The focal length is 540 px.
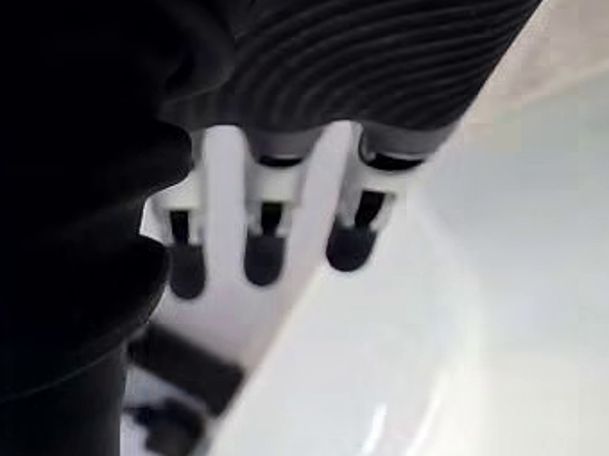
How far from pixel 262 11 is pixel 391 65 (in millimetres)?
23

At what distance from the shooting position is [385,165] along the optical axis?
13.1 cm

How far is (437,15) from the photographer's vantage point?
7.7 cm

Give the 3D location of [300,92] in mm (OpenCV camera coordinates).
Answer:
(-1, -21, 88)

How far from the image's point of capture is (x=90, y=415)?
5.9cm

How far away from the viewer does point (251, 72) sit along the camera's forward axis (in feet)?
0.271

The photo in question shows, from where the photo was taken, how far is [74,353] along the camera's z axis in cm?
5.2

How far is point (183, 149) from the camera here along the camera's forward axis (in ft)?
0.202

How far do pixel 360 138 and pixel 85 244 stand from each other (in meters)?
0.078

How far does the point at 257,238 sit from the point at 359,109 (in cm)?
7.5

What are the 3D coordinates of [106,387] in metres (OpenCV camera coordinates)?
(-0.024, 0.019, 0.061)

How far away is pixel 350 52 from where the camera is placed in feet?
0.266

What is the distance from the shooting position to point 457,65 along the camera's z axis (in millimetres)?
88

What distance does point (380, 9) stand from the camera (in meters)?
0.073

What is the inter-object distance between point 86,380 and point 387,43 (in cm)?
5.9

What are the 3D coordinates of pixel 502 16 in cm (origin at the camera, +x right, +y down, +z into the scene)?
(2.5, -2.7, 8.0)

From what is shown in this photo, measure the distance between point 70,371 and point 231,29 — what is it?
41 millimetres
